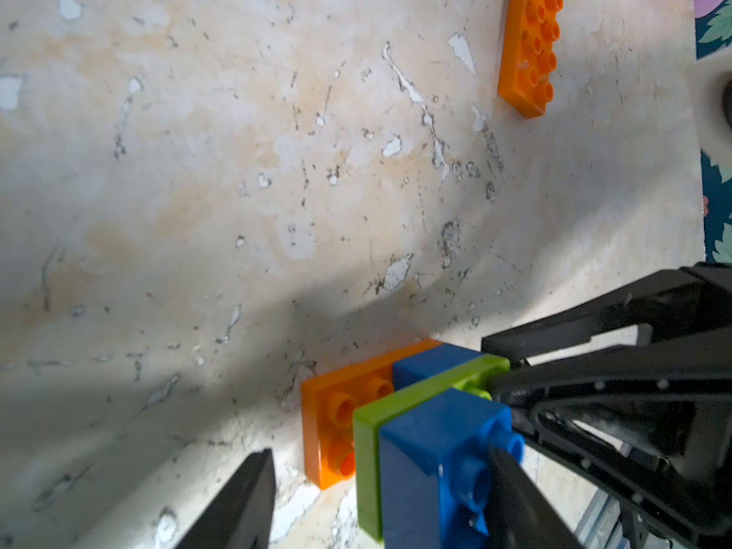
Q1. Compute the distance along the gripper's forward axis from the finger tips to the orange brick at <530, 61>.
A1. 13.3 centimetres

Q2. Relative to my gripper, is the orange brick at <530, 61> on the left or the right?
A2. right

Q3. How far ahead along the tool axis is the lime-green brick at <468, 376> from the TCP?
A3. 2.4 centimetres

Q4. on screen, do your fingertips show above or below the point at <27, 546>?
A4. above

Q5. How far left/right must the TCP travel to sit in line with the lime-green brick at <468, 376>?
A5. right 2.5 centimetres

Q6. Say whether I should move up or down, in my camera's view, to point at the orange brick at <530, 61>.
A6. up

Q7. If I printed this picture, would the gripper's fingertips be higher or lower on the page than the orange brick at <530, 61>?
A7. lower

